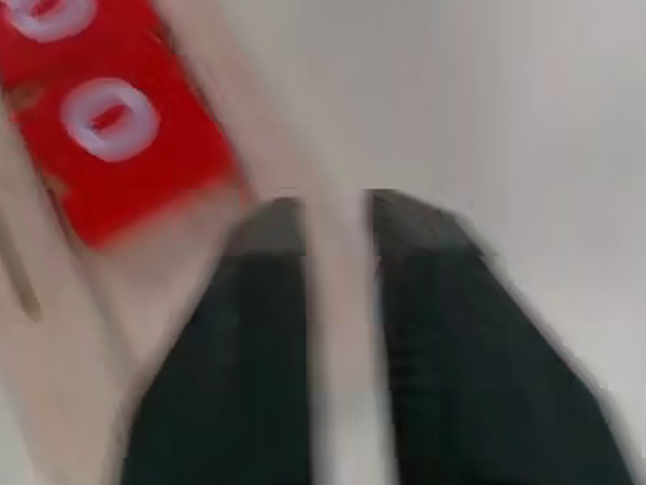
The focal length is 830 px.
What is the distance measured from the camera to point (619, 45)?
17.5 cm

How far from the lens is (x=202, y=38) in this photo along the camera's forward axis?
0.505 ft

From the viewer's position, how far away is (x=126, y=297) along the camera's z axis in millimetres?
138

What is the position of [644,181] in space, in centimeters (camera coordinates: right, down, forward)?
(6.4, -1.3, 16.8)

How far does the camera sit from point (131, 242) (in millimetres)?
139

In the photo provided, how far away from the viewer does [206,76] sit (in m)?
0.149

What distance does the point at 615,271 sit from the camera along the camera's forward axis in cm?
16.3

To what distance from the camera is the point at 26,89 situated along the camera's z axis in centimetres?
13.9

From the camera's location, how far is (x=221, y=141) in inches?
5.50

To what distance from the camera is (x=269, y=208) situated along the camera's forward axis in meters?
0.097

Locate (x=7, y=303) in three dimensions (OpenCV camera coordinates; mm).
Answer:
(-52, 10, 136)

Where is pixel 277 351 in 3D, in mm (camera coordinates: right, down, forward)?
(-4, 9, 70)
